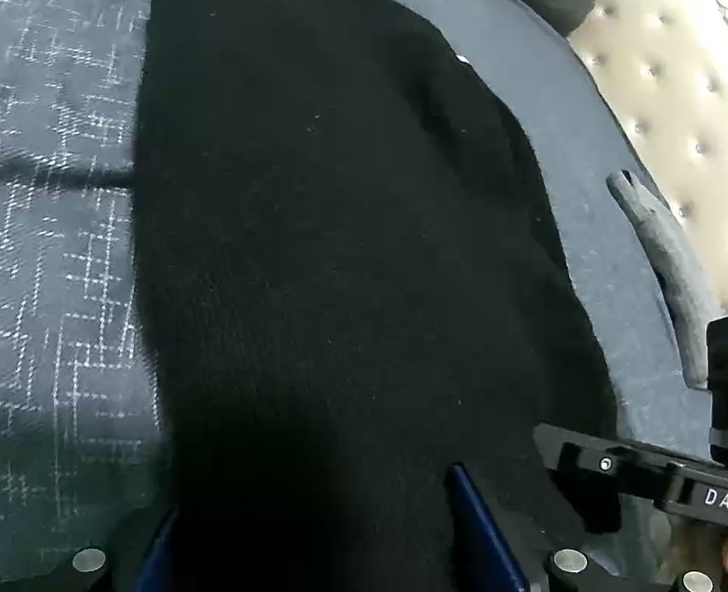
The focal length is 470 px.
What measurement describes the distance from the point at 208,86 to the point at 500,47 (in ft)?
1.690

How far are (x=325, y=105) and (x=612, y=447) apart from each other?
0.603 feet

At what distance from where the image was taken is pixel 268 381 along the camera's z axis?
11.6 centimetres

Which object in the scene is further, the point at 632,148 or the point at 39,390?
the point at 632,148

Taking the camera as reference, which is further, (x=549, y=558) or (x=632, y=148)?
(x=632, y=148)

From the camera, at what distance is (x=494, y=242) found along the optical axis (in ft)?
0.674

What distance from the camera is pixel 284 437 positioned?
0.111 meters

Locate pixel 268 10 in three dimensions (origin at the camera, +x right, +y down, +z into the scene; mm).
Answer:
(-41, -132, 184)

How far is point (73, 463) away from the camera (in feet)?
0.309

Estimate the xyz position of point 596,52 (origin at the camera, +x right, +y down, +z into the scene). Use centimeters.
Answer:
(53.7, -56.5, 87.3)

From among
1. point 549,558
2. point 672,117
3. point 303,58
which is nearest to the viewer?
point 549,558

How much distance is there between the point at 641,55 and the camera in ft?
2.595

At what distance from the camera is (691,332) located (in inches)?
17.98

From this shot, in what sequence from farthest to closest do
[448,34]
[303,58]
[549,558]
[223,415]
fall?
[448,34] > [303,58] > [223,415] > [549,558]

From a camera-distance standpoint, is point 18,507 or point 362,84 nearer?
point 18,507

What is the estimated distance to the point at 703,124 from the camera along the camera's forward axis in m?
0.704

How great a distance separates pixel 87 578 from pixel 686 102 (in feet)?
3.520

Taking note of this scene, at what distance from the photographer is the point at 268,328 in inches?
4.86

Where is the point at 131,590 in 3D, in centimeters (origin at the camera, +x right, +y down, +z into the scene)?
(-4.1, 5.2, 6.3)

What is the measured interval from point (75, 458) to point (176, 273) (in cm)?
5.7

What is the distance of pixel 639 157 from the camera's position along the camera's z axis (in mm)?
817

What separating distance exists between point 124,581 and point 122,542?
0.013 meters

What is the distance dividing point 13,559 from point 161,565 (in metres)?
0.039
